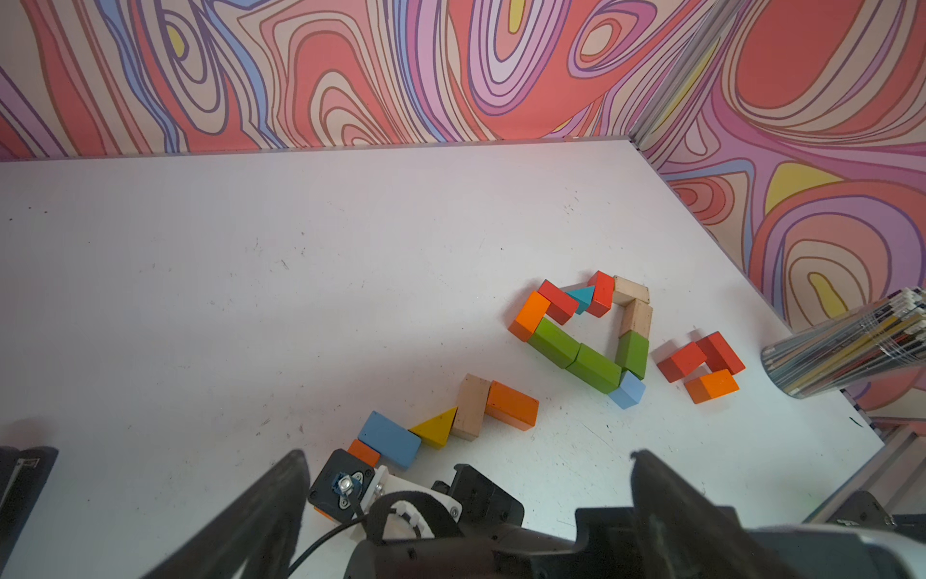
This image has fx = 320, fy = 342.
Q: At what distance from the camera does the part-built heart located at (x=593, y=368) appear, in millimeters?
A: Around 420 millimeters
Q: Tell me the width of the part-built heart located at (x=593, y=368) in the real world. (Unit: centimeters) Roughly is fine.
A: Around 17 centimeters
